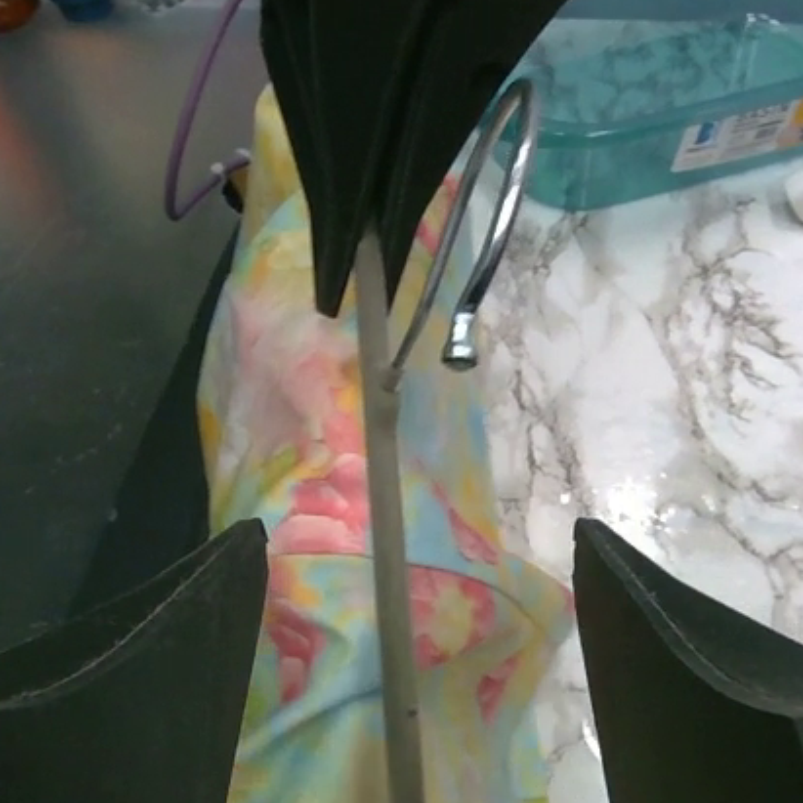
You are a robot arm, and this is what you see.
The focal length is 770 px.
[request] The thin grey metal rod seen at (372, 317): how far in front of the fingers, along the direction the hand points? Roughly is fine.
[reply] Roughly 6 cm
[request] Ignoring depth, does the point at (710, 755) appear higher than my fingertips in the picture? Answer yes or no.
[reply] No
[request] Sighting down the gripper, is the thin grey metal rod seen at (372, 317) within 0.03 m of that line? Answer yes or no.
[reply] Yes
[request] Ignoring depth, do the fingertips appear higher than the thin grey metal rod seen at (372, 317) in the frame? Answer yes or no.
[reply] No
